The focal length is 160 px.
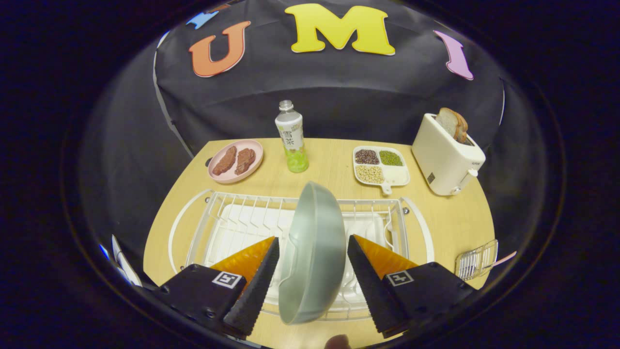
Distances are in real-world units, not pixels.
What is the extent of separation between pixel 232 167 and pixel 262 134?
259 millimetres

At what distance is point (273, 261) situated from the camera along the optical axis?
0.116m

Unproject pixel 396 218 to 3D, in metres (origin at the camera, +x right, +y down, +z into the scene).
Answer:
(0.195, 0.110, 0.324)

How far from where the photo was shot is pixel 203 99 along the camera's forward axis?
47.4 centimetres

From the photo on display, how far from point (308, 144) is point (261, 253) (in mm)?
472

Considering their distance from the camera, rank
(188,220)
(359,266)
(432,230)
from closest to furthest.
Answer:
(359,266), (432,230), (188,220)

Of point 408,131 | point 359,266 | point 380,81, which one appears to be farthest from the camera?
point 408,131

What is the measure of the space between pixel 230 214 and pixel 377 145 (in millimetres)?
520

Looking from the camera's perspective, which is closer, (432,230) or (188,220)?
(432,230)

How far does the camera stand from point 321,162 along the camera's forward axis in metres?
0.469

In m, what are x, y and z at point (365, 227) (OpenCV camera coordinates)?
(0.110, 0.121, 0.310)

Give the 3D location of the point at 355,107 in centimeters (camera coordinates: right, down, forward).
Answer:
(14.6, -29.1, 49.4)

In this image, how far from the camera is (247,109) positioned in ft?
1.764

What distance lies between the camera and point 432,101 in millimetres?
382

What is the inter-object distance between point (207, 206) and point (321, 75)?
0.552 meters

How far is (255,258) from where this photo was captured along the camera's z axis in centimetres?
10.0

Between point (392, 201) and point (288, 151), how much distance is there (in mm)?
278

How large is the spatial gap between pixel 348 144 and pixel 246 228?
0.435m

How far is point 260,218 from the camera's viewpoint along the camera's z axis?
0.339 meters

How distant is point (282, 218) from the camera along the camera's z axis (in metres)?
0.339

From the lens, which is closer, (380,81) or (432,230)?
(432,230)

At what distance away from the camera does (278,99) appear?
1.635 ft
